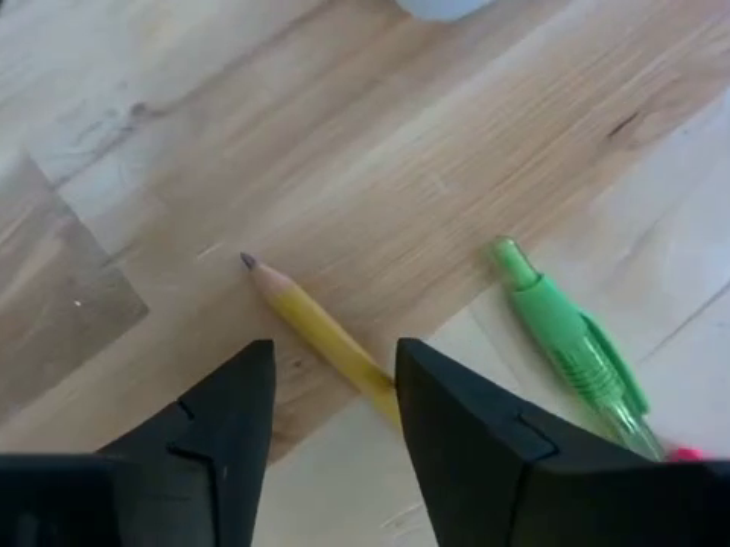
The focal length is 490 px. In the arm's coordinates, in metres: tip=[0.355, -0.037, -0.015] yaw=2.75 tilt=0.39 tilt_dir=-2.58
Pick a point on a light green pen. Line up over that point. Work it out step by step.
Light green pen: at (571, 357)
Where the gripper would land: (337, 364)
Offset right in the picture ≈ 0.051 m
Offset up in the picture ≈ 0.000 m
Picture right, in the arm's axes = (cos(yaw), sin(yaw)) = (cos(2.75), sin(2.75)) = (-0.924, 0.382)
Picture up, in the arm's axes = (-sin(yaw), cos(yaw)) = (-0.382, -0.924)
Move = offset right × picture right + offset up × picture up = 0.051 × (-0.924, 0.382) + 0.000 × (-0.382, -0.924) = (-0.047, 0.019) m
New position = tip + move = (0.355, -0.037) + (-0.047, 0.019) = (0.308, -0.018) m
Distance to move = √((-0.047)² + 0.019²) = 0.051 m
Lined up to begin with (within 0.02 m)? 0.051 ≥ 0.02, so no
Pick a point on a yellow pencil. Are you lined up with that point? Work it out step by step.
Yellow pencil: at (312, 328)
Where the gripper would land: (337, 364)
Offset right in the picture ≈ -0.008 m
Offset up in the picture ≈ 0.009 m
Picture right, in the arm's axes = (cos(yaw), sin(yaw)) = (cos(2.75), sin(2.75)) = (-0.924, 0.382)
Picture up, in the arm's axes = (-sin(yaw), cos(yaw)) = (-0.382, -0.924)
Move = offset right × picture right + offset up × picture up = -0.008 × (-0.924, 0.382) + 0.009 × (-0.382, -0.924) = (0.004, -0.011) m
New position = tip + move = (0.355, -0.037) + (0.004, -0.011) = (0.359, -0.048) m
Distance to move = √(0.004² + (-0.011)²) = 0.012 m
Lined up (within 0.02 m)? 0.012 < 0.02, so yes
